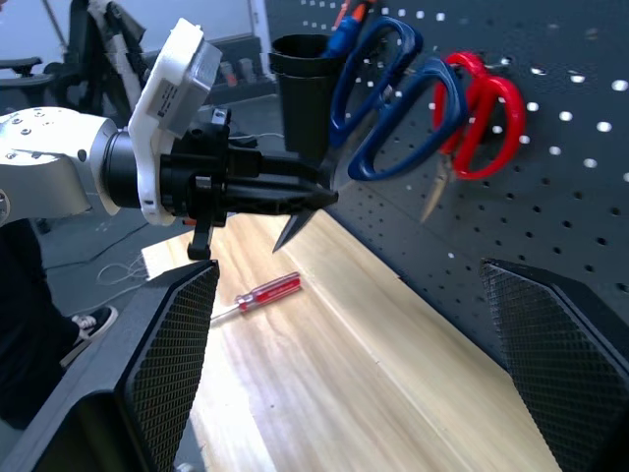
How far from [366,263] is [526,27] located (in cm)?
33.9

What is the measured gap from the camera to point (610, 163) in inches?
8.66

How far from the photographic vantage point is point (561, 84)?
0.745 feet

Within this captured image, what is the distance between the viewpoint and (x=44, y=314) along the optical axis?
0.990 metres

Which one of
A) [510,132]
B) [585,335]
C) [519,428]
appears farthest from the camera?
[519,428]

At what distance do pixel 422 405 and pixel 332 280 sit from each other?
0.193 metres

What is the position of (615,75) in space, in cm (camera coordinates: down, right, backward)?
(-8.5, 16.2, -20.3)

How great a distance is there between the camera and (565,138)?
0.237 meters

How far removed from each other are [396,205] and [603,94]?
0.242m

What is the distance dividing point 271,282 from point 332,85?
254mm

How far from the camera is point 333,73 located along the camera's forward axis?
1.136 feet

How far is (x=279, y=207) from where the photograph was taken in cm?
24.3

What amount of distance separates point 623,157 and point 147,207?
27.0cm

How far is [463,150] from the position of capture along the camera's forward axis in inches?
11.15

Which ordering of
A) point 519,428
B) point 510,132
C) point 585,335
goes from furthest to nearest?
1. point 519,428
2. point 510,132
3. point 585,335

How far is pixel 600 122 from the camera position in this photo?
8.55 inches

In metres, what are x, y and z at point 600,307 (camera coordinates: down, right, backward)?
(0.013, 0.054, -0.071)

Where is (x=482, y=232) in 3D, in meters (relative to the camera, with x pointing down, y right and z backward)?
(-0.003, 0.148, -0.331)

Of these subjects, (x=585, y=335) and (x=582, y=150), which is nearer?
(x=585, y=335)

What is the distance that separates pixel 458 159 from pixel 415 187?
0.102 m

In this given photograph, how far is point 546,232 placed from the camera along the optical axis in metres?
0.273

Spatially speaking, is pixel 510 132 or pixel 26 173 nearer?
pixel 26 173

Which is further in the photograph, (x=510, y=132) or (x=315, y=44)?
(x=315, y=44)
